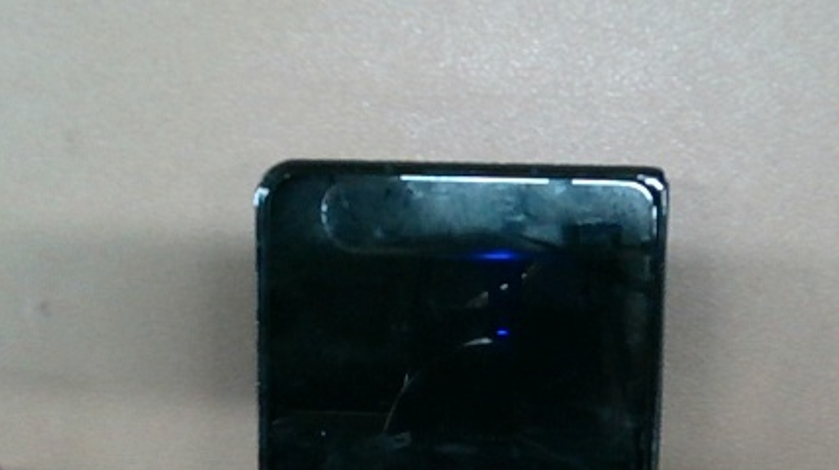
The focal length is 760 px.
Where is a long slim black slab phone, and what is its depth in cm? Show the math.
Position in the image: (461, 316)
Opposite edges: (261, 454), (655, 454)
Size in pixels = 655 − 261 = 394 px
Physical size ≈ 6.9 cm
Distance = focal length × physical size / size in pixels = 760 × 6.9 / 394 = 13.3 cm
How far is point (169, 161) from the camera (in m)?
0.14
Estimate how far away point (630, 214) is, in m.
0.13
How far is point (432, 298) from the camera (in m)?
0.13
